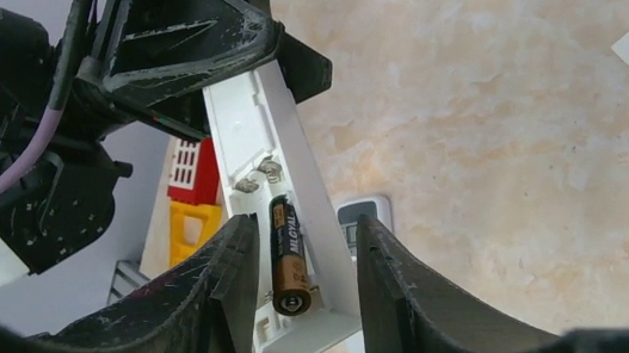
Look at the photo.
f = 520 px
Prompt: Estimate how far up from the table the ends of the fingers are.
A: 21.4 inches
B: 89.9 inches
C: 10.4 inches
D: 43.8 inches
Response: C

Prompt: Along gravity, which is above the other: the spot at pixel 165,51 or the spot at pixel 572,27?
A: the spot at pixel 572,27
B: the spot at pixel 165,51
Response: B

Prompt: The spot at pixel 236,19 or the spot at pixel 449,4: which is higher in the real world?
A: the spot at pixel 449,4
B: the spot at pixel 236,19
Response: B

